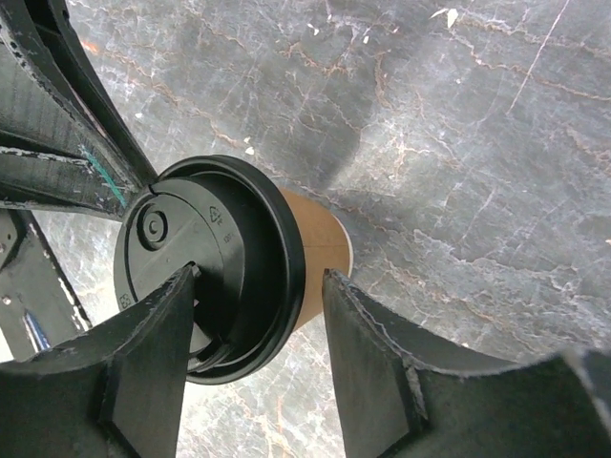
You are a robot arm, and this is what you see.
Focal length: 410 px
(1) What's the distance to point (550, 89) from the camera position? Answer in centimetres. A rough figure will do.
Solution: 19
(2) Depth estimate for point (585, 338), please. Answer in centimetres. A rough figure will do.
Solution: 18
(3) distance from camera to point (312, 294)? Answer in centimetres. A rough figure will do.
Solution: 16
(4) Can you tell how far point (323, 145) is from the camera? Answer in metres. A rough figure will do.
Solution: 0.24
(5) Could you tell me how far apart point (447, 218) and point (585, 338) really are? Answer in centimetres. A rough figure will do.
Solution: 7
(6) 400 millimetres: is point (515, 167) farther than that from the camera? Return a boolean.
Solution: False
